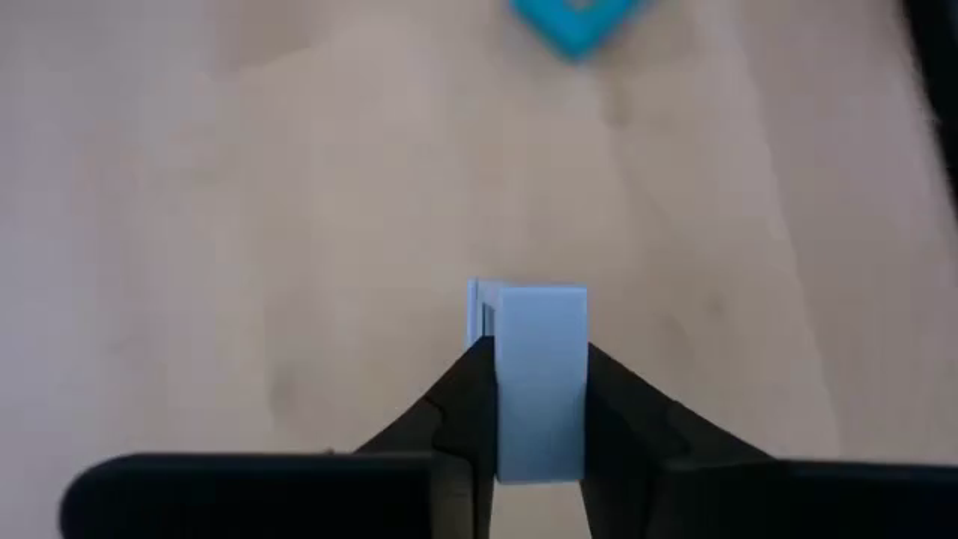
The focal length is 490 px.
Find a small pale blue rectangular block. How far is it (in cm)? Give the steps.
Pixel: (538, 376)
Edge pixels: (526, 285), (526, 482)
Apparent size = 482 - 285 = 197 px
Actual size ~ 3.3 cm
Distance from the camera = focal length * actual size / apparent size = 490 * 3.3 / 197 = 8.2 cm
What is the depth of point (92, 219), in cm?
19.5
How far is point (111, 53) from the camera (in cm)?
19.6
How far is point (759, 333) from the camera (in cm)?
15.7
